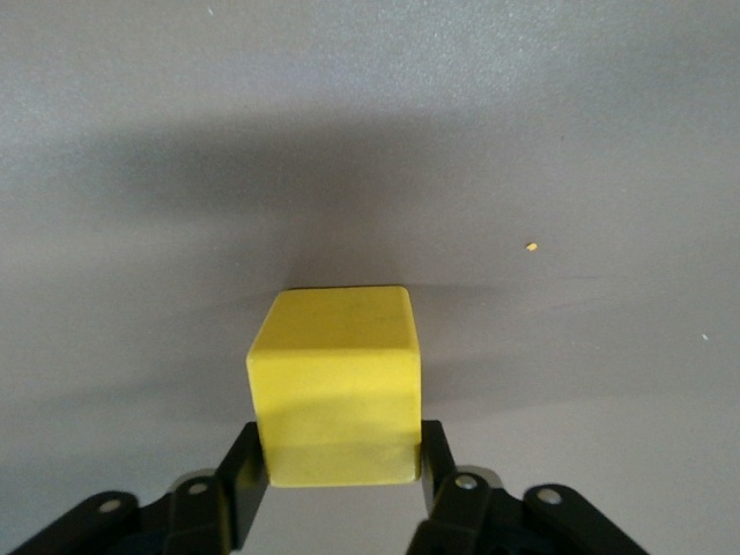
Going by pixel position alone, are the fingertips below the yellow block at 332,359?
Yes.
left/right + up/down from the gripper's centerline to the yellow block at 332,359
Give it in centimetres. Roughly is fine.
Approximately 0 centimetres to the left and 4 centimetres up.
